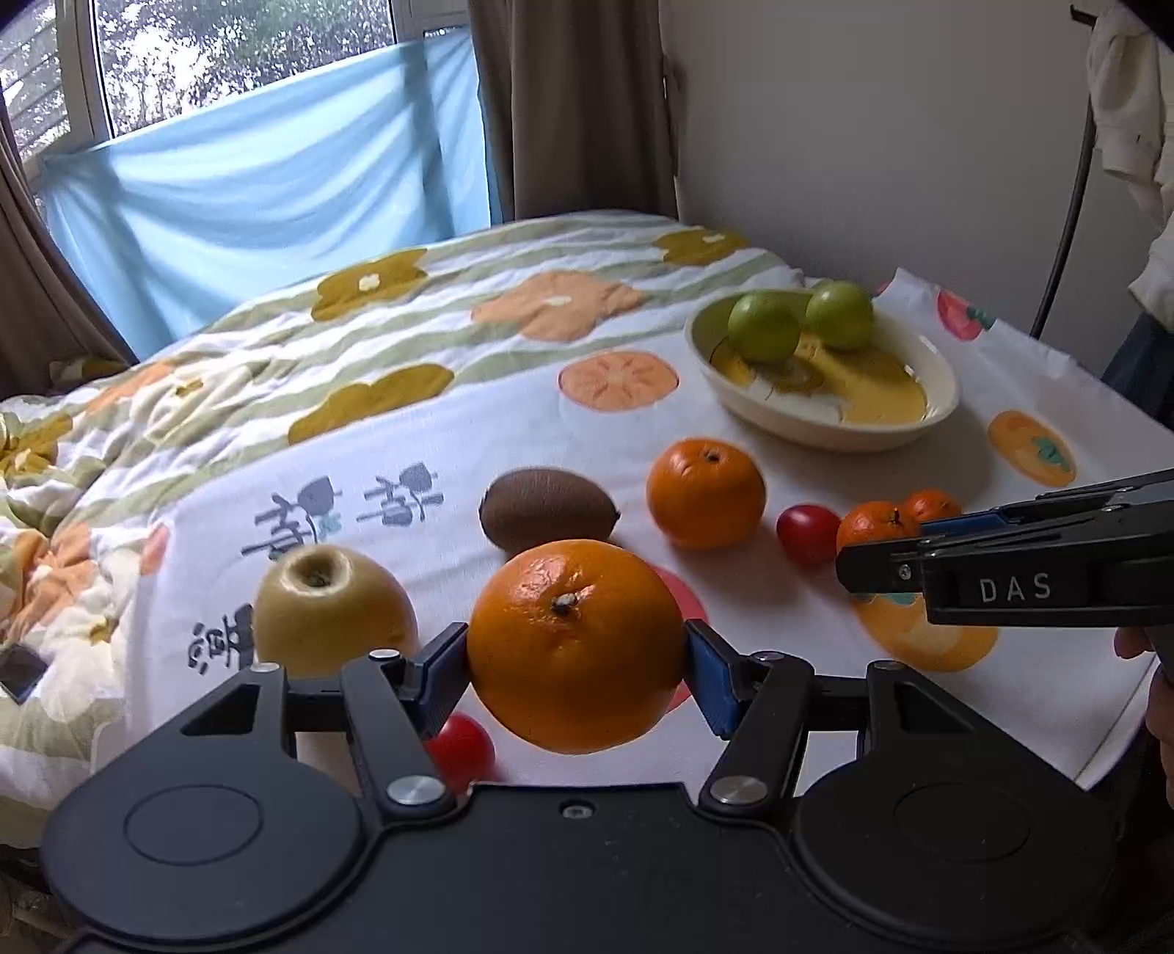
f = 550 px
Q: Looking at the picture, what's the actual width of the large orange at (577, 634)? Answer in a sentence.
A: The large orange at (577, 634) is approximately 54 millimeters in width.
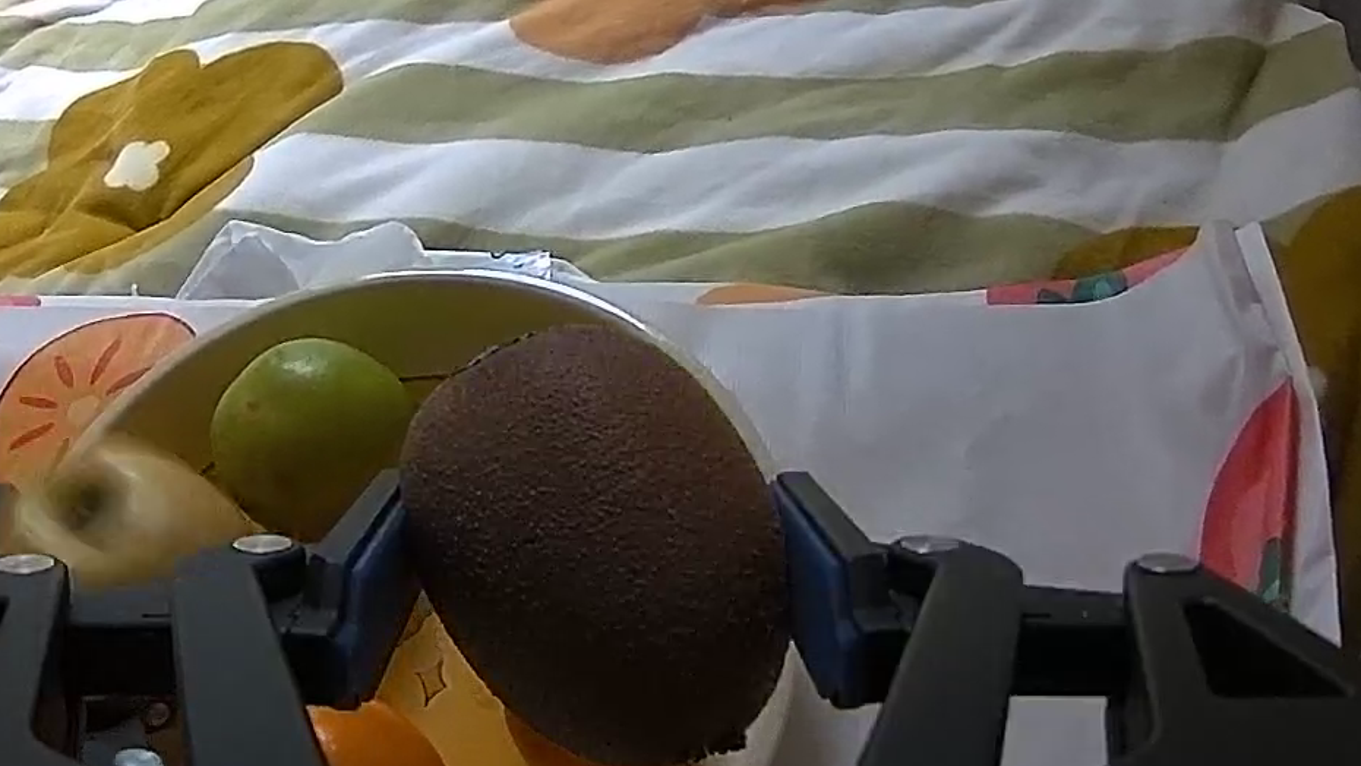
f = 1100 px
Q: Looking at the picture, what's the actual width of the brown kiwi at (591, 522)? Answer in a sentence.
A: The brown kiwi at (591, 522) is approximately 41 millimeters in width.
